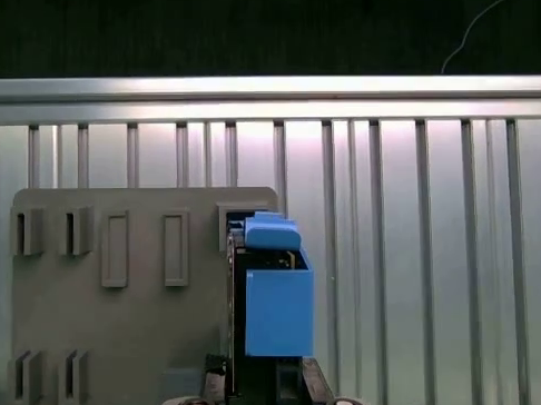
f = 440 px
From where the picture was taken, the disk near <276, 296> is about 12.8 centimeters away.
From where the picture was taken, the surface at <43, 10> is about 111.8 centimeters away.
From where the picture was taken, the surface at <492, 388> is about 38.4 centimeters away.
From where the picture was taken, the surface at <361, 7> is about 123.9 centimeters away.
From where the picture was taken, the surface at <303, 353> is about 12.9 centimeters away.
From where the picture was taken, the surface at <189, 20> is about 116.8 centimeters away.
